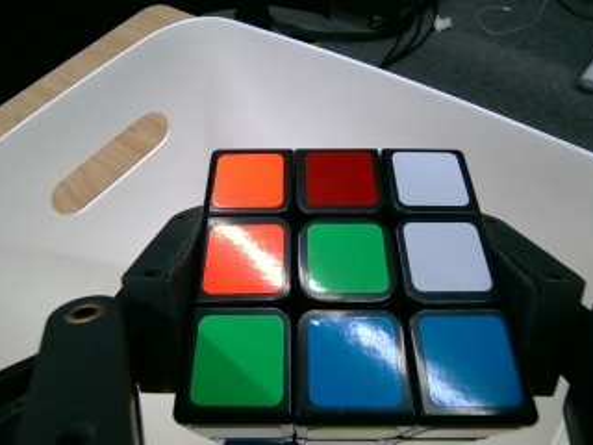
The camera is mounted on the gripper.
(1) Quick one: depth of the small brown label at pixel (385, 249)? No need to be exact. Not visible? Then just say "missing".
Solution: missing
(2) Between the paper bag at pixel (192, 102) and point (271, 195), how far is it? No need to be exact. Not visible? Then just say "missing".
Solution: missing
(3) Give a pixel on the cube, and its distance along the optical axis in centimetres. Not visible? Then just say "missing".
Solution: (343, 288), 8 cm
